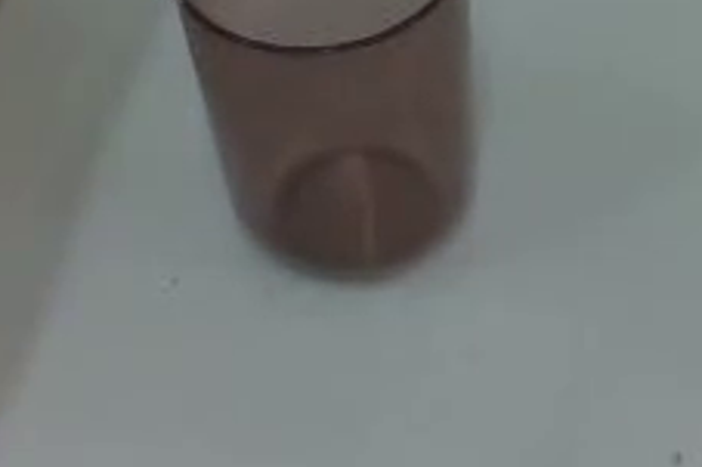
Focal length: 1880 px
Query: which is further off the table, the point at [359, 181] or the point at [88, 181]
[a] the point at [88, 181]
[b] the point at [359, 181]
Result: [b]
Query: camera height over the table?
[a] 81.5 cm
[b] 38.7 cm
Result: [b]
